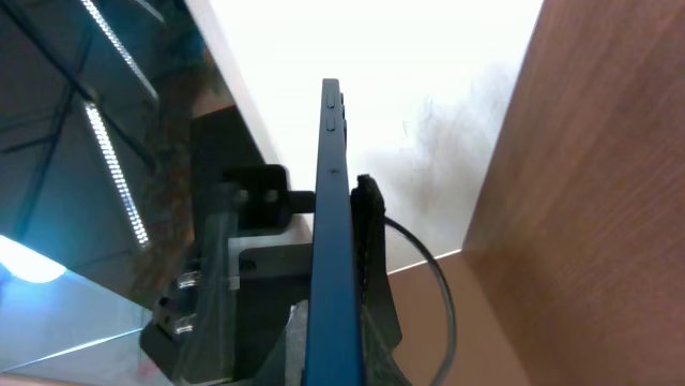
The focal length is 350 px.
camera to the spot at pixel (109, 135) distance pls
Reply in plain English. 1604 mm, roughly.
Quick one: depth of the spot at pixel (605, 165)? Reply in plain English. Roughly 388 mm.
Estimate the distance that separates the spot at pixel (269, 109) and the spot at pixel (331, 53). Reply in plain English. Estimated: 106 mm.
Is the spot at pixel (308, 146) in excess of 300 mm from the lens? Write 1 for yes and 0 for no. 1
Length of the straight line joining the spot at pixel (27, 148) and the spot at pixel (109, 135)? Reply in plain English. roughly 298 mm
